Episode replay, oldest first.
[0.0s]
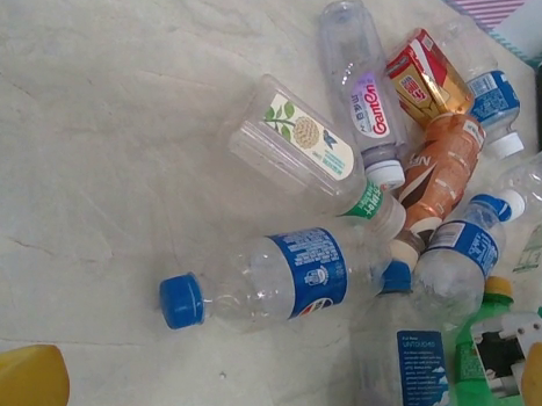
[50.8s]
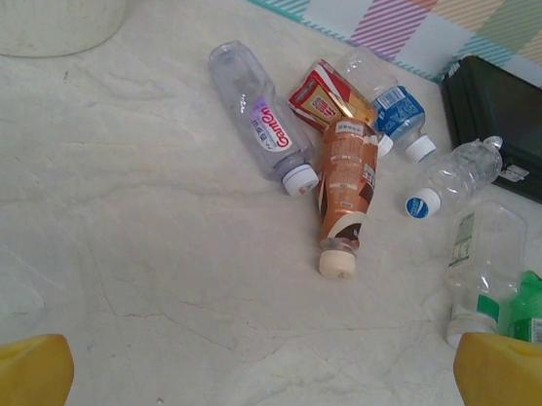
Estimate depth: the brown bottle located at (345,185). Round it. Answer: Roughly 37 cm.
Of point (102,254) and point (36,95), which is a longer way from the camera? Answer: Point (36,95).
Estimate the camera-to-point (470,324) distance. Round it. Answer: Roughly 36 cm.
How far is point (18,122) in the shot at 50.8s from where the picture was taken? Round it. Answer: Roughly 32 cm.
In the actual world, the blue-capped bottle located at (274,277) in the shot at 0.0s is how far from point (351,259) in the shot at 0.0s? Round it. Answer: Roughly 6 cm.
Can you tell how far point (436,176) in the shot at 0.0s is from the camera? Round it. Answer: Roughly 39 cm.
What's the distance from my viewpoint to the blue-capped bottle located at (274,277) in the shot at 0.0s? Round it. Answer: Roughly 28 cm.
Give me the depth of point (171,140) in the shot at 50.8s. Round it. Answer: Roughly 37 cm.
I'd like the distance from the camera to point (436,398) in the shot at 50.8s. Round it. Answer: Roughly 34 cm.
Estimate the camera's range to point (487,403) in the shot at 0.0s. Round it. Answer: Roughly 34 cm.
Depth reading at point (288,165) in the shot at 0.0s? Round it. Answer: Roughly 32 cm.
